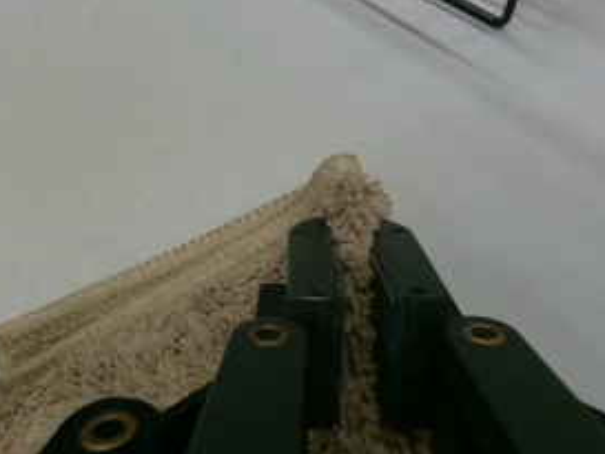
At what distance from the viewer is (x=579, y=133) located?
17.7 cm

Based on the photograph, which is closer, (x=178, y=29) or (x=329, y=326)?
(x=329, y=326)

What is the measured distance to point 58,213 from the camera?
17.3cm

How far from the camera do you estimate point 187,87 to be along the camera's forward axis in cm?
20.2

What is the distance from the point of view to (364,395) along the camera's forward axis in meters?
0.087

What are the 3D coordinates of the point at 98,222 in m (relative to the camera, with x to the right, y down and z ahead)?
(-0.072, -0.002, 0.170)

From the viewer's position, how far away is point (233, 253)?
0.137 meters

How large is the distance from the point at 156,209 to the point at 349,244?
0.313 ft

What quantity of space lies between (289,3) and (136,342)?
17.9 cm

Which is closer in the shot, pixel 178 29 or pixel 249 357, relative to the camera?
pixel 249 357

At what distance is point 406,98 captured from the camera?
0.629 ft

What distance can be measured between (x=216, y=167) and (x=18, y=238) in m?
0.073

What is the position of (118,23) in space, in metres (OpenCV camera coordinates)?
(-0.087, -0.097, 0.227)

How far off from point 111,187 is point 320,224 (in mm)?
104

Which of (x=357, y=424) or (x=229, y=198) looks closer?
(x=357, y=424)

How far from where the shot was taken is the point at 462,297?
148 mm

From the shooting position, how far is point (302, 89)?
0.648 ft

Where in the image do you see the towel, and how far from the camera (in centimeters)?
(167, 326), 11.4 centimeters
